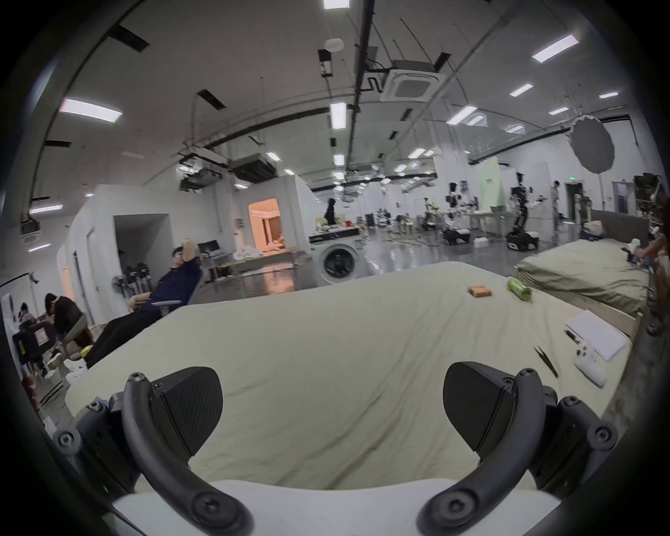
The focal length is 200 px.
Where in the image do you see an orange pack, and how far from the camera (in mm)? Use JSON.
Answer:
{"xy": [480, 290], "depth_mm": 646}

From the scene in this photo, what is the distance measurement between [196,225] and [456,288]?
22.765 feet

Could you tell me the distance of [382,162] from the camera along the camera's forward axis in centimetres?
842.6

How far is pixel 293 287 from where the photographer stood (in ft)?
11.461

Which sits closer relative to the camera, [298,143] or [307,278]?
[307,278]

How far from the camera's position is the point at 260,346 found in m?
0.606

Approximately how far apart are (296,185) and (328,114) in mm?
3162

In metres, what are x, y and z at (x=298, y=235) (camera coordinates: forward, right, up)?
(7.076, -1.335, 1.219)

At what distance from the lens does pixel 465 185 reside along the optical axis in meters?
5.718

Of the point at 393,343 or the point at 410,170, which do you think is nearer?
the point at 393,343

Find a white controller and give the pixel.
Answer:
(588, 363)

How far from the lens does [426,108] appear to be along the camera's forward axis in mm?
4444

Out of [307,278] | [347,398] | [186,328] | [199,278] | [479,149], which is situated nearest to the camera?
[347,398]

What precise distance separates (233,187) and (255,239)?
2.212 meters

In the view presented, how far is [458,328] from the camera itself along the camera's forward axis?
0.490 meters

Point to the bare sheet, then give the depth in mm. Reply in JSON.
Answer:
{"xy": [326, 344], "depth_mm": 576}

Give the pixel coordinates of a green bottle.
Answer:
[519,290]

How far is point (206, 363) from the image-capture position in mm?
520

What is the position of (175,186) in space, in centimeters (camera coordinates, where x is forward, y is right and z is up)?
(482.3, -529.7, 272.4)

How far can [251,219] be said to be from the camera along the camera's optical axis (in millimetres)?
7074

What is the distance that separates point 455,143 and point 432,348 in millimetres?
8046
